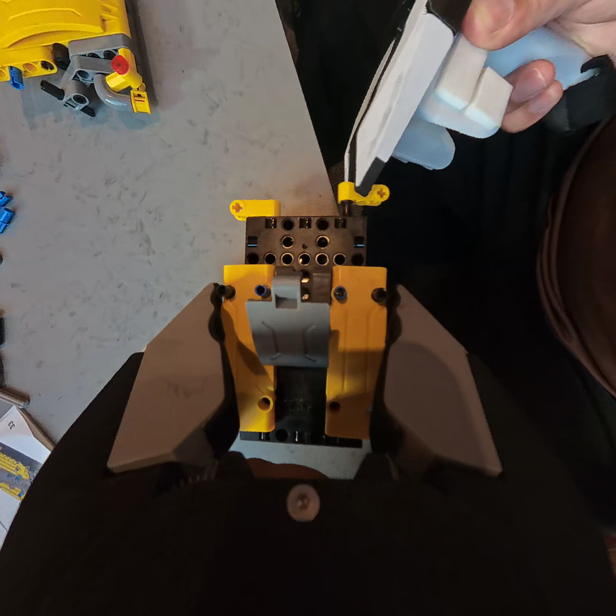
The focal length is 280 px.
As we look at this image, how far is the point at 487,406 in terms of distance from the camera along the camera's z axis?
0.235 feet

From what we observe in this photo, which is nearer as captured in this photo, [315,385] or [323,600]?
[323,600]

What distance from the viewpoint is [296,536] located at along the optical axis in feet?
0.150

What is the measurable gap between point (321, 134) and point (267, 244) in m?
0.102

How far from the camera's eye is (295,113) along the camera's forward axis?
0.509ft

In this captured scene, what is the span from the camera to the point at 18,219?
0.530 ft

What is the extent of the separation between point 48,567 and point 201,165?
16.8cm

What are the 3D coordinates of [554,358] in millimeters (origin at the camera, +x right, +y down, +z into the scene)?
(217, 44, 245)

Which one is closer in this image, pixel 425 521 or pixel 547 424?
pixel 425 521

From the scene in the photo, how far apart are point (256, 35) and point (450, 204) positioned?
24.4 cm

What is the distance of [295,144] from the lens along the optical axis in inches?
6.09

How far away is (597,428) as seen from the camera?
230mm

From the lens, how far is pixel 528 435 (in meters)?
0.065

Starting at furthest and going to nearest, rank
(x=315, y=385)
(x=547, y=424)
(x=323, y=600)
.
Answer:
(x=547, y=424), (x=315, y=385), (x=323, y=600)

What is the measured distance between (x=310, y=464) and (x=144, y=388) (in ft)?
0.351

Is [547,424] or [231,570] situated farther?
[547,424]

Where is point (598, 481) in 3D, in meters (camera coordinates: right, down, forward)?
(0.239, 0.142, 0.229)

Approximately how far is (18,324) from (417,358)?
0.706 ft

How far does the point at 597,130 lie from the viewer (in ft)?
0.759

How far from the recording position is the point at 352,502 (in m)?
0.050

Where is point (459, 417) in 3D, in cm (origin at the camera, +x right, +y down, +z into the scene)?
(3.8, 2.7, 6.9)

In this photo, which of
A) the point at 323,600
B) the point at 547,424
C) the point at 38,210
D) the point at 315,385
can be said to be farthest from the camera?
the point at 547,424
